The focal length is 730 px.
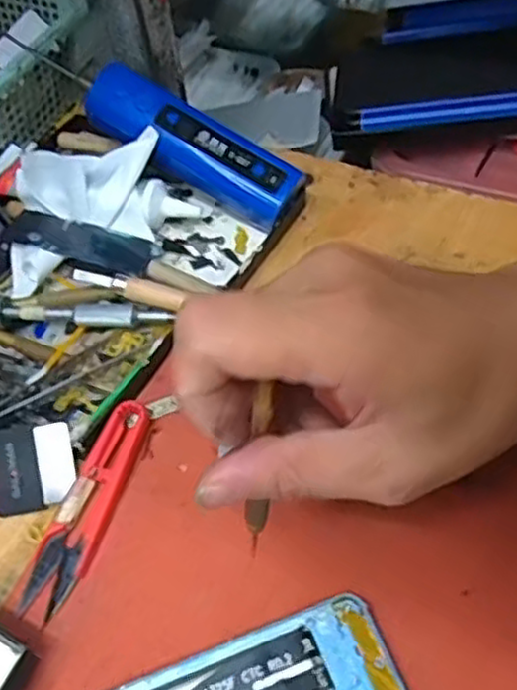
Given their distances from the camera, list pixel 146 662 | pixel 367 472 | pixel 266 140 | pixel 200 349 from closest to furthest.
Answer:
pixel 200 349, pixel 367 472, pixel 146 662, pixel 266 140

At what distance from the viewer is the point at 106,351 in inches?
14.64

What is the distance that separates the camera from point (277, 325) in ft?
0.661

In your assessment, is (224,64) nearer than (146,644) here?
No

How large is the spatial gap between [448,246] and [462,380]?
0.210 meters

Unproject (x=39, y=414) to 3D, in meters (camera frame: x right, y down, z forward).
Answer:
(-0.106, 0.034, 0.350)

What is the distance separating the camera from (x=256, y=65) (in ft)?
2.250

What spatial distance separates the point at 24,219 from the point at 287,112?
0.273 m

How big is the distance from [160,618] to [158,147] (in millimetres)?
245

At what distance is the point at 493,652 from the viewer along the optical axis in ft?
0.917

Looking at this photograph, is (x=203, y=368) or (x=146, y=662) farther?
(x=146, y=662)

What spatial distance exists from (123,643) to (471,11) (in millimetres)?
441

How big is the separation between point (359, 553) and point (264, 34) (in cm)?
55.6

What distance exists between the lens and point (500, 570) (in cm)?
29.4

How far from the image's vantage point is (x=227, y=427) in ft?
0.718

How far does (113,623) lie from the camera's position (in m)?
0.293

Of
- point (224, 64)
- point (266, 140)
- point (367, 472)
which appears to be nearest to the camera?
point (367, 472)

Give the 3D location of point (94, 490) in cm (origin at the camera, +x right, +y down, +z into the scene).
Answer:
(-7.3, 6.5, 32.3)

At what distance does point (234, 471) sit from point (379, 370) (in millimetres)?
59

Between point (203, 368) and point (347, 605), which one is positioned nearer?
point (203, 368)

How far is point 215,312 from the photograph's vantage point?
202 millimetres

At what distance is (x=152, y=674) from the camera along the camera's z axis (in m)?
0.276

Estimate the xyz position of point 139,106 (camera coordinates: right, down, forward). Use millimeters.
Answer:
(-66, -132, 401)
